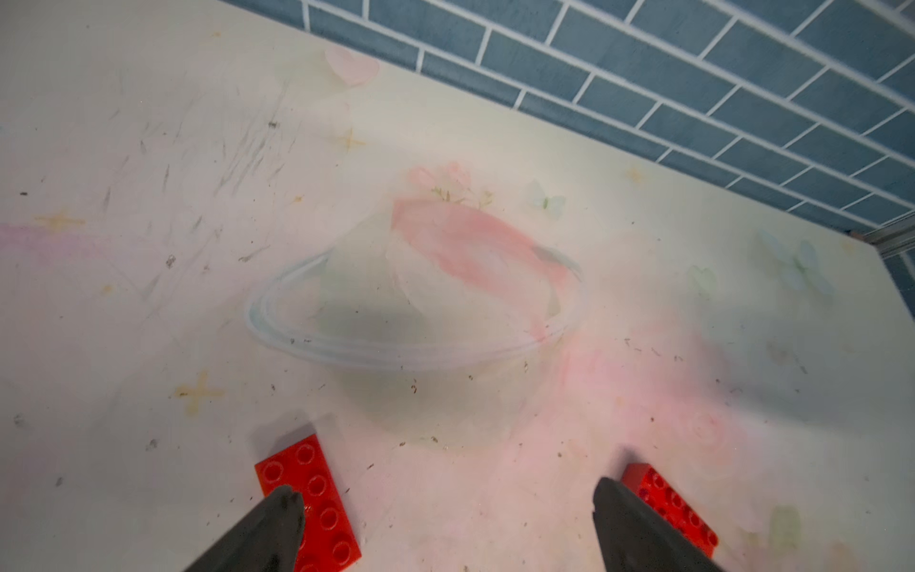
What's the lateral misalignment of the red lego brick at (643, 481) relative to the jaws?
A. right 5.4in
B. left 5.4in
A

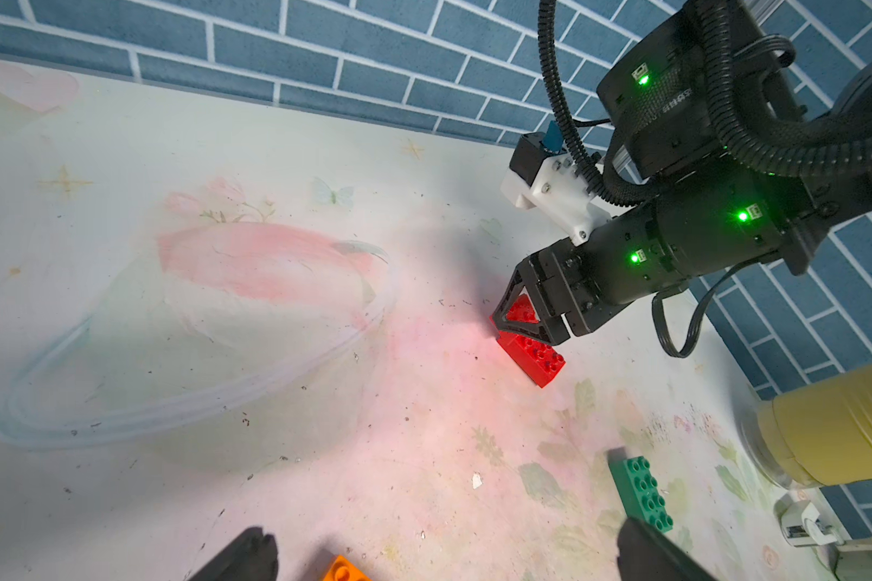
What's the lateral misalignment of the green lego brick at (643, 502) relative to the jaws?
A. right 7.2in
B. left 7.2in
A

